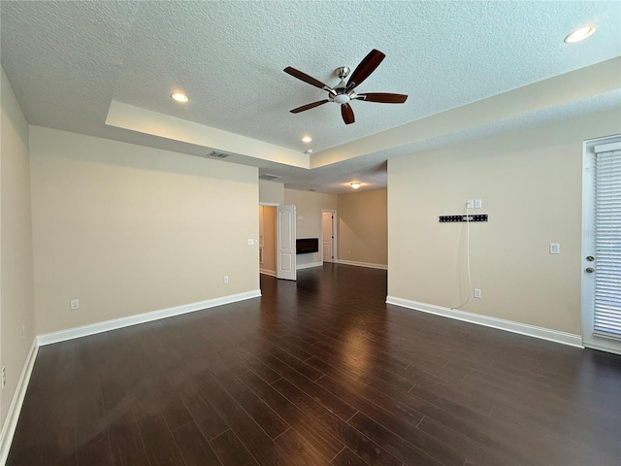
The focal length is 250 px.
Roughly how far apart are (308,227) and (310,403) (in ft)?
23.6

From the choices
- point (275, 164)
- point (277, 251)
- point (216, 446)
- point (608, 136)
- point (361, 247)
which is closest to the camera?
point (216, 446)

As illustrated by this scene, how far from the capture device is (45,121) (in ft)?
9.66

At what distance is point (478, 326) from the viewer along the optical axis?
3643 mm

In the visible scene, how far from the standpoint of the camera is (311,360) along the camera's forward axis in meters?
2.75

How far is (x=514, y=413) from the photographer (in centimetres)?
196

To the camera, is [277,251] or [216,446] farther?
[277,251]

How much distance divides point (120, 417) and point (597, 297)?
197 inches

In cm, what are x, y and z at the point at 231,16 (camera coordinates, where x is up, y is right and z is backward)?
(157, -57, -181)

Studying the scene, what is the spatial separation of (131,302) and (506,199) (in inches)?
222

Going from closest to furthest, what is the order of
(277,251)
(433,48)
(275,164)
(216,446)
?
1. (216,446)
2. (433,48)
3. (275,164)
4. (277,251)

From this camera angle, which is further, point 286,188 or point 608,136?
point 286,188

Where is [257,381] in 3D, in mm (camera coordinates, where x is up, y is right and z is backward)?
(-1413, -505, -2393)

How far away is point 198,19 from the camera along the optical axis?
6.03 ft

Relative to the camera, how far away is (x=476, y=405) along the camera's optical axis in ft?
6.72

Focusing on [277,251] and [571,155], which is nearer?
[571,155]

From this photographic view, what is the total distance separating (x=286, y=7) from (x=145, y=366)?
3503mm

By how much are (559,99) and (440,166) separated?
1574 mm

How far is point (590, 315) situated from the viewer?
2975 millimetres

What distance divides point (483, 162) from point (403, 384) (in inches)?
128

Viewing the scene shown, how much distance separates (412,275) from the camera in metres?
4.48

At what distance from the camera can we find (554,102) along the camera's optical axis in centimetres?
268

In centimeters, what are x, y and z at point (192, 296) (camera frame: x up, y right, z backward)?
(-112, -208, -441)
